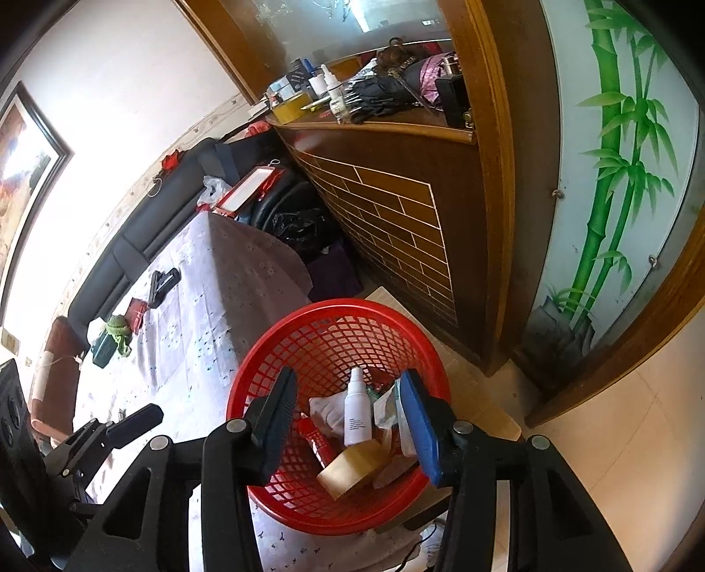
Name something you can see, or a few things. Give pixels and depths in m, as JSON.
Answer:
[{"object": "white spray bottle", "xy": [358, 411], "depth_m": 0.280}, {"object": "red basket", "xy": [282, 347], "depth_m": 0.277}, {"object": "tape roll", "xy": [352, 466], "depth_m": 0.217}]

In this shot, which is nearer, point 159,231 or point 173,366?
point 173,366

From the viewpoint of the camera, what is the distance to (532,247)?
0.369 m

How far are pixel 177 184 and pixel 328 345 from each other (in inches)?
60.71

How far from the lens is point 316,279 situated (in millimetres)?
1126

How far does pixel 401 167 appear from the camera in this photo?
0.407 m

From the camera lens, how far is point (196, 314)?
0.416 metres

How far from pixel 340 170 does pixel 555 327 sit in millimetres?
654

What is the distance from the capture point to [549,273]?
0.444 meters

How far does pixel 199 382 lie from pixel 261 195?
956mm

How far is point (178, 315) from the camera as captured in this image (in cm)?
45.9

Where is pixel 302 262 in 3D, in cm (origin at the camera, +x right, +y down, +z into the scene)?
(-17.6, -16.2, 104.9)

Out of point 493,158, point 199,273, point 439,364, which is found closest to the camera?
point 439,364

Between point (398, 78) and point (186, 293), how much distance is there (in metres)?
0.536

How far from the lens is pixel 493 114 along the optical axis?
18.7 centimetres

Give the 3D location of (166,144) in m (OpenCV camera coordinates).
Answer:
(-1.152, -1.014, 1.213)

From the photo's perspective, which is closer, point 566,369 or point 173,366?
point 173,366

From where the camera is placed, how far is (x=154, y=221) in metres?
1.270
